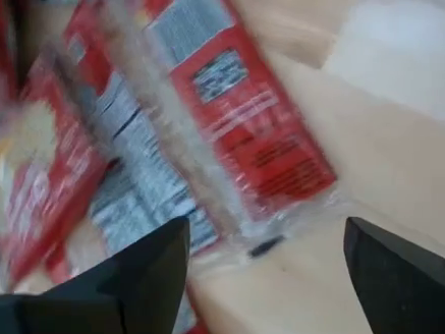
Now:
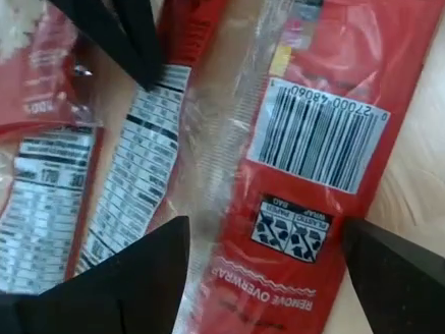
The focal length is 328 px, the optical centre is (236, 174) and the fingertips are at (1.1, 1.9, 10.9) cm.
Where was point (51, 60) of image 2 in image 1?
[71, 137]
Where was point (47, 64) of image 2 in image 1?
[70, 141]
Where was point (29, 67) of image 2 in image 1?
[63, 153]
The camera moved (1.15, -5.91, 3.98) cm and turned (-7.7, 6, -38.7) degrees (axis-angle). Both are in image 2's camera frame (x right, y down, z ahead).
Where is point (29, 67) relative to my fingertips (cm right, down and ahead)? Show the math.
Match in image 1: (63, 153)
Lens distortion: small
With the camera's turn undone = (63, 153) rotated by (7.7, -6, 38.7) degrees = (83, -18)
Parallax in y = -18 - 67 = -85 px
Pixels from centre = -18 - 174 = -192 px
Depth = (focal length × move down - pixels from centre × move ahead) / parallax = (328 × (-5.91) - (-192) × 3.98) / (-85) = (-1938.48 - (-764.16)) / (-85) = -1174.32 / (-85) = 13.8 cm
Right of the camera = (x - centre x) × depth / focal length = (29 - 236) × 13.8 / 328 = -8.7 cm
Down from the camera = (y - centre y) × depth / focal length = (67 - 174) × 13.8 / 328 = -4.5 cm
From the fingertips = (right, down, depth) - fingertips = (-8.7, -4.5, 13.8) - (1.1, 1.9, 10.9) = (-9.8, -6.4, 2.9) cm
Would closing now pinch that exact spot? no
